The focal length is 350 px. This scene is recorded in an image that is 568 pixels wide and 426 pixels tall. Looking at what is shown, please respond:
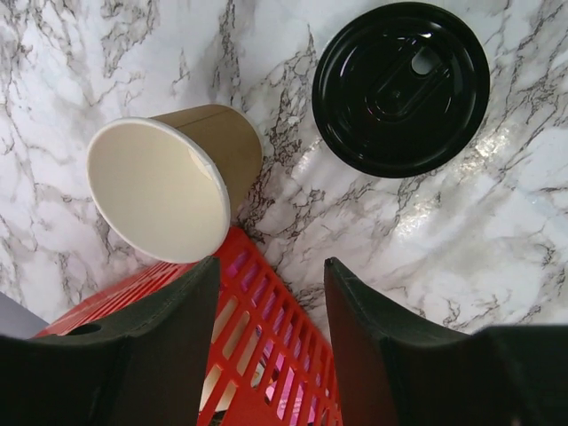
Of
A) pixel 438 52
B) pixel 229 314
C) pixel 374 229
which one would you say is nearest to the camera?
pixel 438 52

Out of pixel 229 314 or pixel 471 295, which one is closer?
pixel 229 314

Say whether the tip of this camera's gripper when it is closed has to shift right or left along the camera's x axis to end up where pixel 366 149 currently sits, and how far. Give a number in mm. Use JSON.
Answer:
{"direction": "right", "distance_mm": 54}

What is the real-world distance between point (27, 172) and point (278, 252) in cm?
27.2

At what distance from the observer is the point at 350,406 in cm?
8.7

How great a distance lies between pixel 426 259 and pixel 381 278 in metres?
0.040

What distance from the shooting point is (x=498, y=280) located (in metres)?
0.255

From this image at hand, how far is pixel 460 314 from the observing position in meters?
0.280

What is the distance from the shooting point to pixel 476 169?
8.71 inches

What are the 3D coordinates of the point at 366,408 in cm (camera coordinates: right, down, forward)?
(1.7, 4.0, 7.3)

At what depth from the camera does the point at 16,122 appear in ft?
1.049

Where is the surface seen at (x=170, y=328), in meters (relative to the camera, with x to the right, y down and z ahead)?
(-0.027, 0.026, 0.081)

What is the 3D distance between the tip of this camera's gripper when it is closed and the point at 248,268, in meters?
0.128

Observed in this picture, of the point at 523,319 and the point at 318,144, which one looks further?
the point at 523,319

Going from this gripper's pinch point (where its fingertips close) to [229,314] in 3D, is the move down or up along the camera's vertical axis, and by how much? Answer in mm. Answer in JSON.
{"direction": "down", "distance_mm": 47}

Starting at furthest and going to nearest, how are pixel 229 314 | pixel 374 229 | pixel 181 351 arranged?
pixel 374 229
pixel 229 314
pixel 181 351

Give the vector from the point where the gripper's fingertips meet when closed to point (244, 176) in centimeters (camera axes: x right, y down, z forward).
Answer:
(-2.0, -4.4, 6.8)

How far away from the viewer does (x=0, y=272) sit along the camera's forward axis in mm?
464

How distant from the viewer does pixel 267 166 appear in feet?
0.869

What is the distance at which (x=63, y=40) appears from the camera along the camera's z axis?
26.3 cm

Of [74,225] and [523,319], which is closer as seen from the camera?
[523,319]

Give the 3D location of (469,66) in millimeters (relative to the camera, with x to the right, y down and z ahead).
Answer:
(89, -73, 167)

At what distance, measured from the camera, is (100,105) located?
283 mm

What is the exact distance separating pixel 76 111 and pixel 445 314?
353 mm

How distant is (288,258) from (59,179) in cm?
24.2

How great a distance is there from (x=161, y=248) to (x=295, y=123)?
0.122 meters

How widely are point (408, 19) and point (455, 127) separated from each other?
0.059 meters
